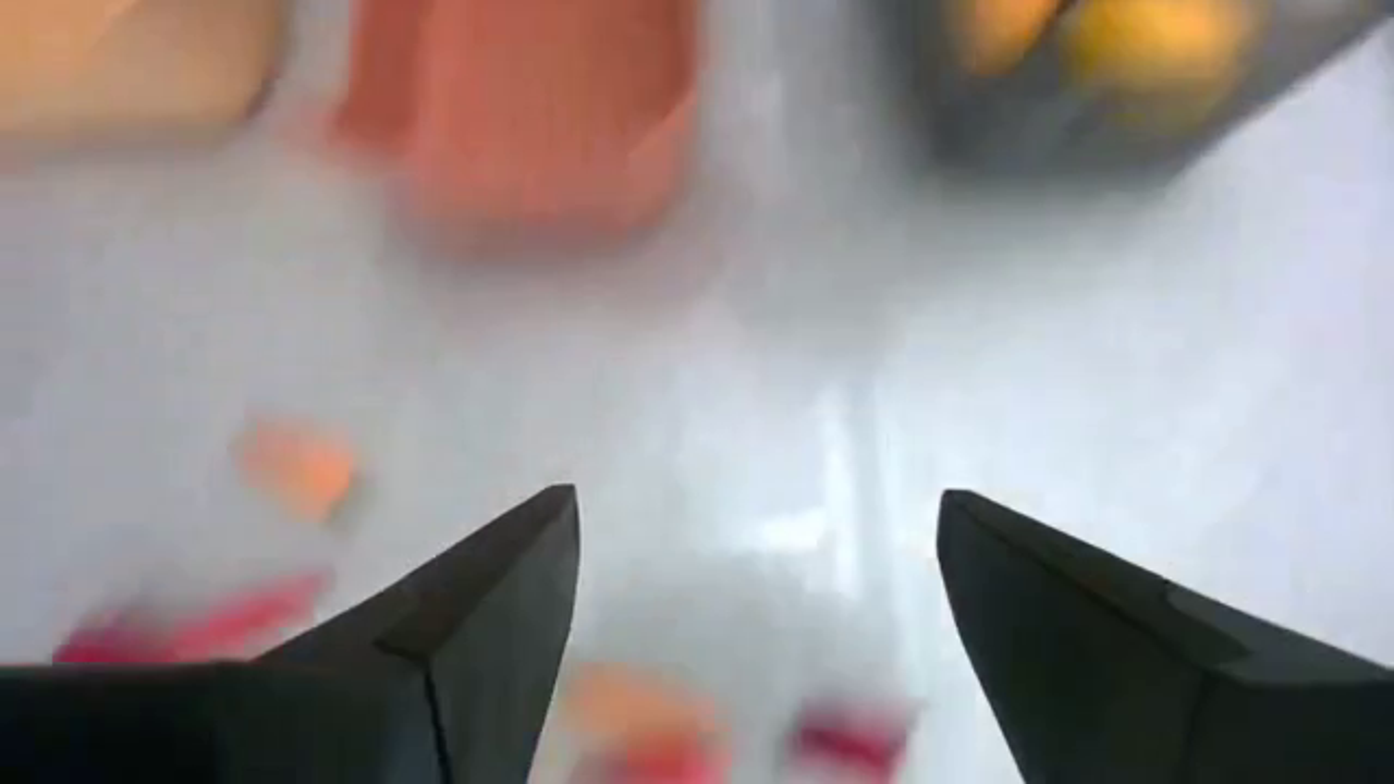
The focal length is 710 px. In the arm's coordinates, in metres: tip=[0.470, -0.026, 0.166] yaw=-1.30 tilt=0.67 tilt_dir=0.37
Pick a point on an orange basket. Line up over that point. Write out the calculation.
Orange basket: pixel (519, 96)
Spot straight below the gripper: (759, 577)
Gap right in the image ≈ -0.104 m
Gap up in the image ≈ 0.212 m
Image right, in the arm's axes = (cos(yaw), sin(yaw)) = (cos(-1.30), sin(-1.30)) = (0.267, -0.964)
Image up, in the arm's axes = (-sin(yaw), cos(yaw)) = (0.964, 0.267)
Move = gap right · image right + gap up · image up = -0.104 · (0.267, -0.964) + 0.212 · (0.964, 0.267) = (0.177, 0.157) m
Target = tip + move = (0.470, -0.026) + (0.177, 0.157) = (0.647, 0.131) m
Distance to move = √(0.177² + 0.157²) = 0.237 m
Lined up already (within 0.02 m)? 0.237 ≥ 0.02, so no
